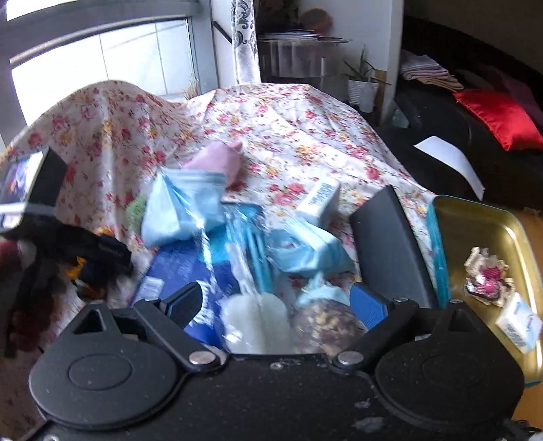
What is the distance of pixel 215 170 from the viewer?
0.34m

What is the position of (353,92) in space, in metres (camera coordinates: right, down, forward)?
(0.314, -0.550, 0.923)

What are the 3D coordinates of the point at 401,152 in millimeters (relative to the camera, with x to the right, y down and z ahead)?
(339, -196, 620)

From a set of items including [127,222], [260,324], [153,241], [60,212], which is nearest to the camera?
[260,324]

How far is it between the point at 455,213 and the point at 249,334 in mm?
367

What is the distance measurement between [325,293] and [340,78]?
1057 millimetres

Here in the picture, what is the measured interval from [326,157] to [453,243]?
247mm

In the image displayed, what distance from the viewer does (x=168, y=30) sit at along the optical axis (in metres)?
1.75

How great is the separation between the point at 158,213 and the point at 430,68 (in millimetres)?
1275

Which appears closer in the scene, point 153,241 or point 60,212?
point 153,241

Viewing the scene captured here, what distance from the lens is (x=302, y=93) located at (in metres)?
0.57

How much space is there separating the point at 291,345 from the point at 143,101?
504 millimetres

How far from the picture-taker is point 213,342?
16.1 centimetres

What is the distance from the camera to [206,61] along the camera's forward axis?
1.08 m

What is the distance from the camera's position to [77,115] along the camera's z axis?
0.913 feet

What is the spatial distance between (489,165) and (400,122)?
41.8 cm

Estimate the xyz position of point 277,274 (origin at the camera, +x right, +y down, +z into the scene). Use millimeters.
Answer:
(-1, 47, 233)

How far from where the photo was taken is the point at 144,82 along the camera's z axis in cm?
217.3

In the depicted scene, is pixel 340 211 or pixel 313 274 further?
pixel 340 211

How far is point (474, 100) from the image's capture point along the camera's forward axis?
752 mm

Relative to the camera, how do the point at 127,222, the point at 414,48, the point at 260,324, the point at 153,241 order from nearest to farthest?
the point at 260,324, the point at 153,241, the point at 127,222, the point at 414,48

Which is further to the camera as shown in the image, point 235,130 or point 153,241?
point 235,130

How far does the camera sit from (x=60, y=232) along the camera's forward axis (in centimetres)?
14.7
